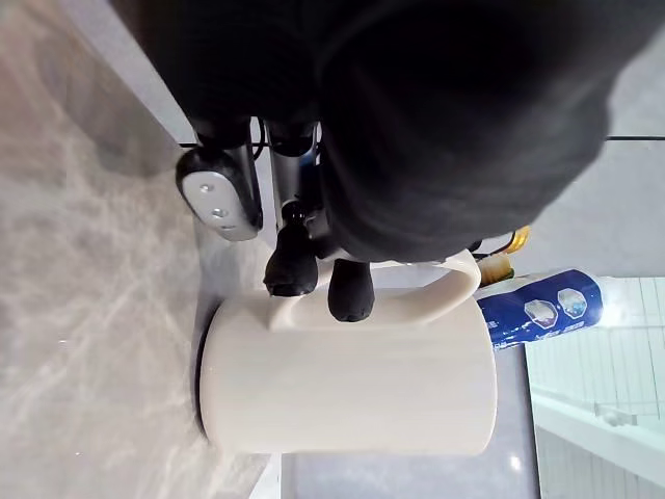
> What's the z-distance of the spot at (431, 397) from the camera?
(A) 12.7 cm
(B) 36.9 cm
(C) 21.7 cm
(A) 12.7 cm
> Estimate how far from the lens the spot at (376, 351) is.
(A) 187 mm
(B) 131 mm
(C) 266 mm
(B) 131 mm
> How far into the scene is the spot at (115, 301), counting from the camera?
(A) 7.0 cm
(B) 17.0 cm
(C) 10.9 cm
(A) 7.0 cm
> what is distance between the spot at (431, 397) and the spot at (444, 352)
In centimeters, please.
1.9 cm
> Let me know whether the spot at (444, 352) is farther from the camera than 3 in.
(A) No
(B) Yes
(B) Yes
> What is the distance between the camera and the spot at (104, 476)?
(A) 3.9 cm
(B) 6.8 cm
(B) 6.8 cm
